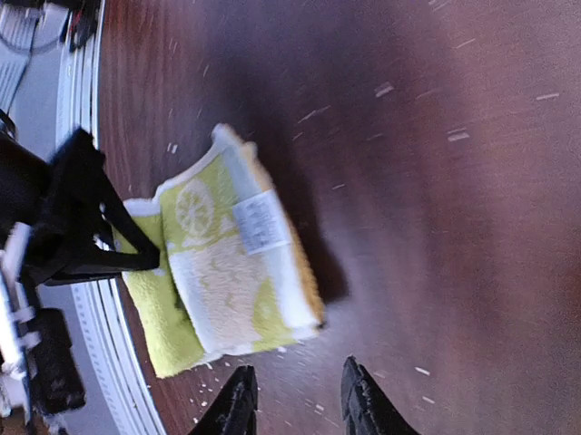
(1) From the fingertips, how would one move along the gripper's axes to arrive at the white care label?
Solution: Move the gripper 0.9 in to the left, 0.6 in up and 3.9 in forward.
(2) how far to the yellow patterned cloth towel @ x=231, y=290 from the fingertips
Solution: Close to 4.1 in.
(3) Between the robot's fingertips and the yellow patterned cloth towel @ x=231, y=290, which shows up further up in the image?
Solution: In the image, the yellow patterned cloth towel @ x=231, y=290 appears further up.
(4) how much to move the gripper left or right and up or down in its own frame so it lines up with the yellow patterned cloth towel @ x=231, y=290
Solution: To line the gripper up with the yellow patterned cloth towel @ x=231, y=290 in its own frame, it should move 1.7 in to the left and 1.2 in down.
